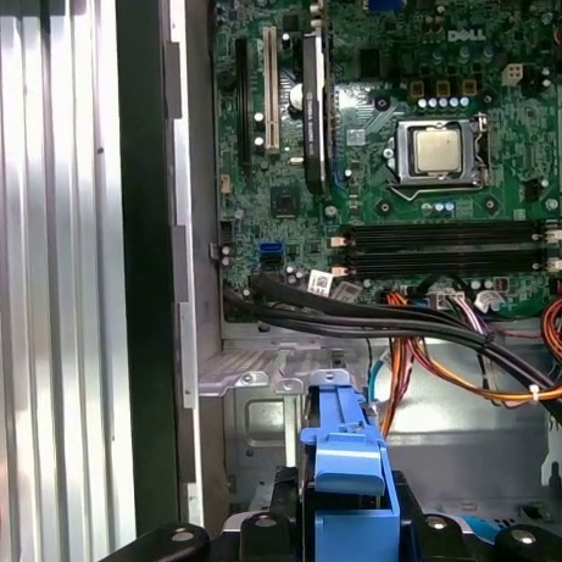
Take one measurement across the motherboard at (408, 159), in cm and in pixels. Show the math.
Real span ≈ 24.3 cm
Edge pixels: (217, 159), (558, 159)
Apparent span = 558 - 217 = 341 px
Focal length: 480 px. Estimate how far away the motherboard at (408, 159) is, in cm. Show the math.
Distance = focal length × real span / apparent span = 480 × 24.3 / 341 = 34.2 cm
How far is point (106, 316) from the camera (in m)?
0.373
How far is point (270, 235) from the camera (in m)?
0.347
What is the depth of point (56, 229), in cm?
37.3
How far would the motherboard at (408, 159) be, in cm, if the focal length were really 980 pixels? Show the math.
Distance = focal length × real span / apparent span = 980 × 24.3 / 341 = 69.8 cm
